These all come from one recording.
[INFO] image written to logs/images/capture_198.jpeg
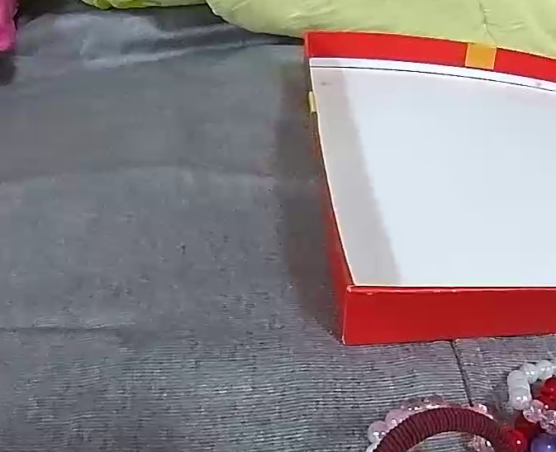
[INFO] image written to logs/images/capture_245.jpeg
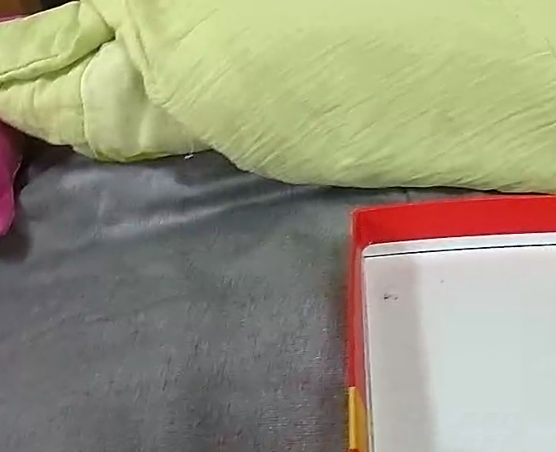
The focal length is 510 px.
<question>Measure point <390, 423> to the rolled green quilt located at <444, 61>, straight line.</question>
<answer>roughly 21.1 cm</answer>
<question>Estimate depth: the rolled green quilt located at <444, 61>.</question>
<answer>Maybe 28.2 cm.</answer>
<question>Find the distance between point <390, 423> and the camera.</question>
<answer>About 18.0 cm from the camera.</answer>
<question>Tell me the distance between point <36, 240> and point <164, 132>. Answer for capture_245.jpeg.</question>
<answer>The distance is about 16.6 cm.</answer>
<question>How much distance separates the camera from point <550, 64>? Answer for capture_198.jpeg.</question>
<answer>37.1 cm.</answer>
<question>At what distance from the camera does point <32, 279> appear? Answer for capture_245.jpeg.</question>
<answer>It's 36.7 cm away.</answer>
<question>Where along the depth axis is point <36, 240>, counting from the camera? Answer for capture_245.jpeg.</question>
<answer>41.4 cm from the camera.</answer>
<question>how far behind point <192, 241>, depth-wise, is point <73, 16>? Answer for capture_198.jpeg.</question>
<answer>22.3 cm more distance.</answer>
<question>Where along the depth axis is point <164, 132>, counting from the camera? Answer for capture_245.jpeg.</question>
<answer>Point <164, 132> sits about 34.3 cm away.</answer>
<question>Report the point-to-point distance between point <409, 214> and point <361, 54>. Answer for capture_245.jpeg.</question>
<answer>Close to 10.4 cm.</answer>
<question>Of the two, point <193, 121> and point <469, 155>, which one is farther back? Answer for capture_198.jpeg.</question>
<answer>Point <193, 121>, it's more distant.</answer>
